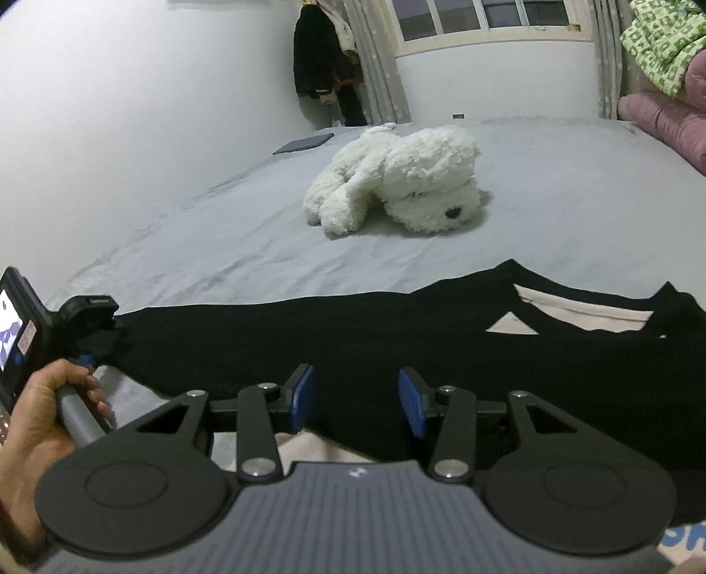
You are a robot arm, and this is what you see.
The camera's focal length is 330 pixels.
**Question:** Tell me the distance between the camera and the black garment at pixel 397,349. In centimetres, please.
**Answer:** About 21.8 cm from the camera.

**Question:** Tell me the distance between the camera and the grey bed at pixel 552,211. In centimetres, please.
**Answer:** About 34.8 cm from the camera.

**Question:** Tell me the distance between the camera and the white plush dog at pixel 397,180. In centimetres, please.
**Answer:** About 35.2 cm from the camera.

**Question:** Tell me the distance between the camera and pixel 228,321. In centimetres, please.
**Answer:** About 31.2 cm from the camera.

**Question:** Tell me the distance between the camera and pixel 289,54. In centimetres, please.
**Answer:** About 195.9 cm from the camera.

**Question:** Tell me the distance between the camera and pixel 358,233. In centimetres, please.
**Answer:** About 41.4 cm from the camera.

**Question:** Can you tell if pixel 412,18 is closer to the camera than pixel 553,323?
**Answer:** No.

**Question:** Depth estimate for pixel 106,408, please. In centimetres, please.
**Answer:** It's 21.5 cm away.

